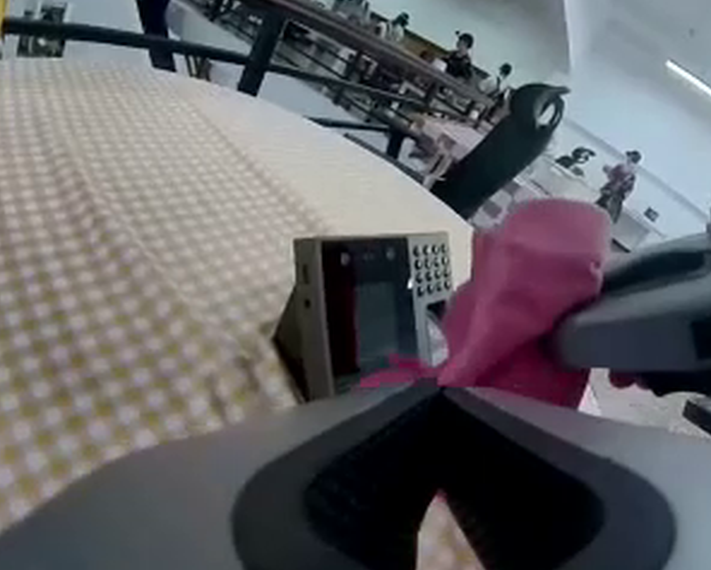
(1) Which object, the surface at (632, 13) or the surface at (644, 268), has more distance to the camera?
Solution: surface at (632, 13)
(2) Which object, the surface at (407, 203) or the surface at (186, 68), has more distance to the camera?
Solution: surface at (186, 68)
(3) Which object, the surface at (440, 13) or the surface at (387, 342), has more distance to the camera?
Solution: surface at (440, 13)
